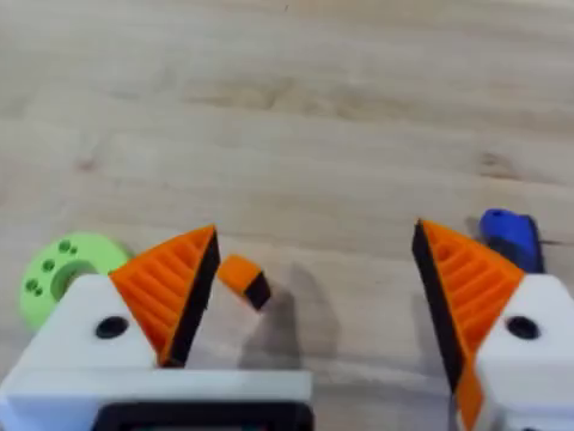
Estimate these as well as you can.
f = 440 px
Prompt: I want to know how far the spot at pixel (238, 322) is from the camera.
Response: The spot at pixel (238, 322) appears at a camera distance of 359 millimetres.

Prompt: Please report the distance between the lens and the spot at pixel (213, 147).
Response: From the lens, the spot at pixel (213, 147) is about 421 millimetres away.

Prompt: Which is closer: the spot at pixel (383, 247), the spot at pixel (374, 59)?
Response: Of the spot at pixel (383, 247) and the spot at pixel (374, 59), the camera is closer to the spot at pixel (383, 247).

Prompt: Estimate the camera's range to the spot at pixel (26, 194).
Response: Looking through the camera, the spot at pixel (26, 194) is about 410 millimetres away.

